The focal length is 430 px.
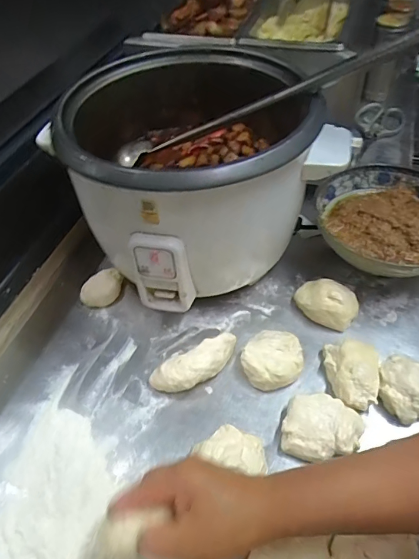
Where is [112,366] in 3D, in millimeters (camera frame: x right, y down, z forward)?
(-127, 114, 560)

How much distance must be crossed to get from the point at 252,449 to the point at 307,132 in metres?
0.350

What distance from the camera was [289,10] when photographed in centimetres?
75.6

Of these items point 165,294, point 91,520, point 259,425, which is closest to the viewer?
point 91,520

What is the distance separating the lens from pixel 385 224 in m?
0.624

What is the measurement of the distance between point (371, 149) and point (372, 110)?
0.174 metres

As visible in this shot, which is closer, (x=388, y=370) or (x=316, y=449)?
(x=316, y=449)

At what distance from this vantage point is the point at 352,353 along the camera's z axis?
1.698 feet

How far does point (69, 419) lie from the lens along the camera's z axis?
508mm

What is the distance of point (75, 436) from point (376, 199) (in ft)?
1.779

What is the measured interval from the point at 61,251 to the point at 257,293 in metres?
0.300

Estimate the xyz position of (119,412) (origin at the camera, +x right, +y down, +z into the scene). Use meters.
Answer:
(-0.108, 0.160, 0.517)

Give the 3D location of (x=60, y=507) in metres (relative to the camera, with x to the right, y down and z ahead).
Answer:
(-0.149, 0.229, 0.431)

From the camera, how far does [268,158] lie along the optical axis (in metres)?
0.429

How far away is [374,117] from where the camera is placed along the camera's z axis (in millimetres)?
921

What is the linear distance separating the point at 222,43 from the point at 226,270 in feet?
1.072

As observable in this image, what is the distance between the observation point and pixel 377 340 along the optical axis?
1.884 ft

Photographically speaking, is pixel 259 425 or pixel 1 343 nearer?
pixel 259 425

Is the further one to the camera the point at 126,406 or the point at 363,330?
the point at 363,330

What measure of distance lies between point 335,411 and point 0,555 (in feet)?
1.236

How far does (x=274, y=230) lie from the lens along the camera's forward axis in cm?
57.2

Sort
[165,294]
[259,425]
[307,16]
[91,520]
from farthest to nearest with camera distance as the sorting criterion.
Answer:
1. [307,16]
2. [165,294]
3. [259,425]
4. [91,520]

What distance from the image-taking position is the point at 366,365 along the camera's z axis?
50.4 centimetres
